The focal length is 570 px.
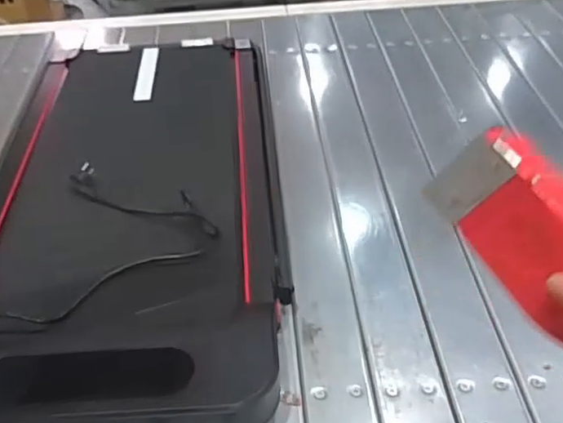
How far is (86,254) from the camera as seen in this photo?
0.86 m

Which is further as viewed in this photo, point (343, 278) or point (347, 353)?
point (343, 278)

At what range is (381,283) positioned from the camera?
955 mm

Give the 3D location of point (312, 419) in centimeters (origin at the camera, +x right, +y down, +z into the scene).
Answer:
(4.2, 28.5, 75.0)

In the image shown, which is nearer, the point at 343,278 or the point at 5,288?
the point at 5,288

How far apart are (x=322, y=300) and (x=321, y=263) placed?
8.9 cm

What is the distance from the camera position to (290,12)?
1.91 m

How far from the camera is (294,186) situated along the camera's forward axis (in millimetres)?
1171

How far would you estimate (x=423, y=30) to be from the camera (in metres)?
1.80

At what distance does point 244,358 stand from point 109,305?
222mm

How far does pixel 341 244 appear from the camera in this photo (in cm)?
103.4

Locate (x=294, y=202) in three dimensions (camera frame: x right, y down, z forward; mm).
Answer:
(21, -13, 1123)

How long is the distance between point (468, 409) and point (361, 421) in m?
0.15

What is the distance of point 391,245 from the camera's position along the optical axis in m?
1.03

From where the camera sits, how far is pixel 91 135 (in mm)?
1160

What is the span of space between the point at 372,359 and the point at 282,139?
63.7cm

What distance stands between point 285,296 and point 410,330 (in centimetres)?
19.9

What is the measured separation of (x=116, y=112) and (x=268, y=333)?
73.6 centimetres

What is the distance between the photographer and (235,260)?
0.86m

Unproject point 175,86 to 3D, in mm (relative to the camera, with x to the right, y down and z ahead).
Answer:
(-252, -281, 1367)
